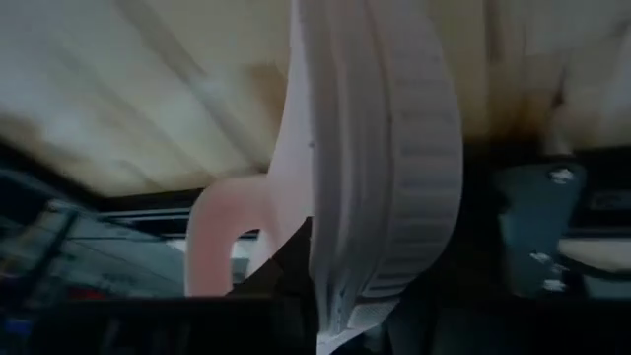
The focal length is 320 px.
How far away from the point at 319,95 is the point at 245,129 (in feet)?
0.477

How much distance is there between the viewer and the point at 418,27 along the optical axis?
6.8 centimetres

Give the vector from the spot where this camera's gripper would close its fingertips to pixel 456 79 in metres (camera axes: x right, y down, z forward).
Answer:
(0.052, -0.064, 0.033)

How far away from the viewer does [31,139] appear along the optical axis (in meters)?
0.255

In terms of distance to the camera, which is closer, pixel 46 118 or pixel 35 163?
pixel 46 118

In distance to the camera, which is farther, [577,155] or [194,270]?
[194,270]

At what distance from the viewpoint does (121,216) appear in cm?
33.1

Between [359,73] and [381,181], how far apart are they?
0.071 feet

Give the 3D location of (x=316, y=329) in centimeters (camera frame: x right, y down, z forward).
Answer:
(0.0, 3.3, 7.1)

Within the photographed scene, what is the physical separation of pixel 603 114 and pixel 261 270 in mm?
168

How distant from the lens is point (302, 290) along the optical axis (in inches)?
2.42

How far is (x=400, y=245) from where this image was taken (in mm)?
66

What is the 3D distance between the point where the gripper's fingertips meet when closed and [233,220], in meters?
0.143

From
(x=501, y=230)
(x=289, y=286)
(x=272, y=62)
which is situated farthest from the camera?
(x=501, y=230)

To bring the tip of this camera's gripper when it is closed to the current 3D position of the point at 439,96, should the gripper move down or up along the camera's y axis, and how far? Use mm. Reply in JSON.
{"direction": "up", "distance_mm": 36}

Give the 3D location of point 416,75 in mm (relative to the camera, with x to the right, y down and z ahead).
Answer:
(20, -21, 65)

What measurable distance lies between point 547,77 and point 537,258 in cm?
13.8

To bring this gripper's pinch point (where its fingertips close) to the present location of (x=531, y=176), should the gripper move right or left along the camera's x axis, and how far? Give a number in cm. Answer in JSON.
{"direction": "right", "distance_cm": 9.4}

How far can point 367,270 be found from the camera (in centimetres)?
6.8

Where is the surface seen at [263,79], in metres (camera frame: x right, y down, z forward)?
(-0.027, -0.051, 0.161)

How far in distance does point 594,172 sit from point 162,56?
0.731 ft

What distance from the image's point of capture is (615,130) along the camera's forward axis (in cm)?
15.0

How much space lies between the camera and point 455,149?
0.065 m

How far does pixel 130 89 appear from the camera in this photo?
184mm

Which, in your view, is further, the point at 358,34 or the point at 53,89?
the point at 53,89

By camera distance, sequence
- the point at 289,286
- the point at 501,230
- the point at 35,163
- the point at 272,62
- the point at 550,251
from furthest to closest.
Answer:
the point at 35,163, the point at 550,251, the point at 501,230, the point at 272,62, the point at 289,286
